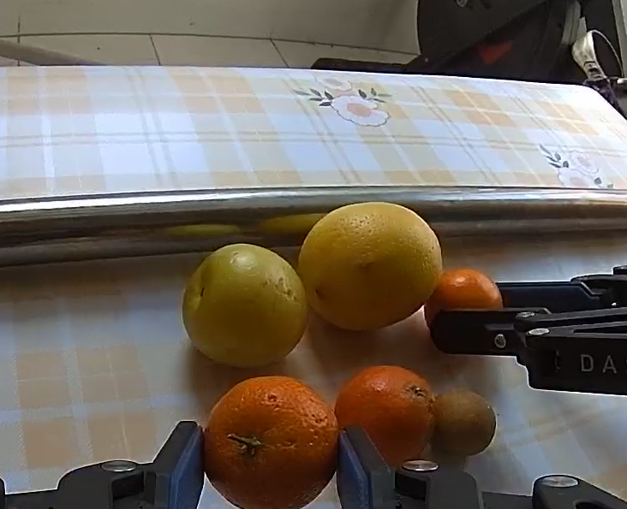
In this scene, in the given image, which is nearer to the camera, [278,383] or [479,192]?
[278,383]

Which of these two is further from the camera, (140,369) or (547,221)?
(547,221)

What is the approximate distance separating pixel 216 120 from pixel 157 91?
0.042m

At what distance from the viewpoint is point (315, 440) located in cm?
13.3

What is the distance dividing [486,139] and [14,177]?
0.312 meters

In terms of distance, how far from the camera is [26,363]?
0.721 ft

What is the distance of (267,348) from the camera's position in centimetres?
23.3

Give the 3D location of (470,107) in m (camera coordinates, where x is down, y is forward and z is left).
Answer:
(-0.112, 0.471, -0.120)

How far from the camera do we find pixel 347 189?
30.0cm

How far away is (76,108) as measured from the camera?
0.336 meters

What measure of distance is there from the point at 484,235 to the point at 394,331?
0.311ft

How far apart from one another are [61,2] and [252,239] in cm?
114.5

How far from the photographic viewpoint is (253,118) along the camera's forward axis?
374mm

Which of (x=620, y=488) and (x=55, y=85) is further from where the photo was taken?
(x=55, y=85)

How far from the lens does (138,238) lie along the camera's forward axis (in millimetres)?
257

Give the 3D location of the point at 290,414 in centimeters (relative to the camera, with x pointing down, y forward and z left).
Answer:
(3.4, 13.5, 0.5)

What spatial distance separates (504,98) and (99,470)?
0.483m

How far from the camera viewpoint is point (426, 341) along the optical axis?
28.7 cm

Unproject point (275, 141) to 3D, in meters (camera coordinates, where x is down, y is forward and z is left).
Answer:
(-0.065, 0.363, 0.021)

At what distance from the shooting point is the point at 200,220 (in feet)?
0.871

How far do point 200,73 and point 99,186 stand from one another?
13.5 centimetres

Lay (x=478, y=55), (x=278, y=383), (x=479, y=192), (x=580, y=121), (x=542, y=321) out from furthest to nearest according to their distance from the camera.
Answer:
(x=478, y=55) → (x=580, y=121) → (x=479, y=192) → (x=542, y=321) → (x=278, y=383)

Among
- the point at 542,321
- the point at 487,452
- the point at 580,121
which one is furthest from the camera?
the point at 580,121
